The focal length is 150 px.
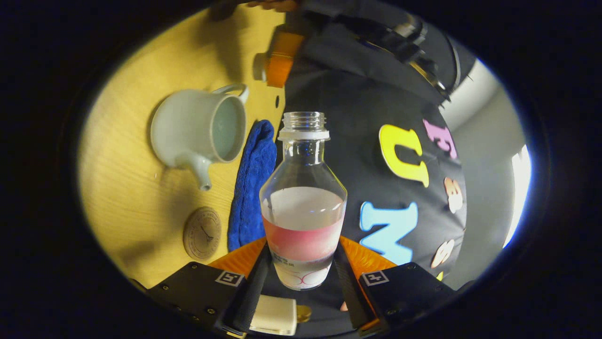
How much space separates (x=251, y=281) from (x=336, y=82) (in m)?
0.805

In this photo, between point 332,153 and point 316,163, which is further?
point 332,153

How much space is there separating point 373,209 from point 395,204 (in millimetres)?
116

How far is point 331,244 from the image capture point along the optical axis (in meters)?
0.096

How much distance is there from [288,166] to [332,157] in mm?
502

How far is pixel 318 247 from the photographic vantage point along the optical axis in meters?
0.089

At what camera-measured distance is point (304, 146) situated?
85 mm

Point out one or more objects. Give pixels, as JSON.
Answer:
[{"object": "towel", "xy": [251, 183]}, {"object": "water bottle", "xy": [303, 197]}, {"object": "open teapot", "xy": [199, 134]}, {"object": "coaster", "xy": [201, 233]}]

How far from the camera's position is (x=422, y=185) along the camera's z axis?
0.571 metres

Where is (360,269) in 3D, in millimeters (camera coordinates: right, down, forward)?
(39, 71, 76)

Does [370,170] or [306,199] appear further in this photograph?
[370,170]

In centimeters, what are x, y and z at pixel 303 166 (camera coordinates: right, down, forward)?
(0.1, -0.5, 9.0)

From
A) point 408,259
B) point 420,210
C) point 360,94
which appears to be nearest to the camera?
point 408,259

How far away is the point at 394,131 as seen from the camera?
25.68 inches

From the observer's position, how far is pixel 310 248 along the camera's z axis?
0.287 feet

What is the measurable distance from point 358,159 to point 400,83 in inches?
25.20

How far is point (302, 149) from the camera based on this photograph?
8.6 centimetres

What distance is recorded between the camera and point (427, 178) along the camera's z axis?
23.38 inches
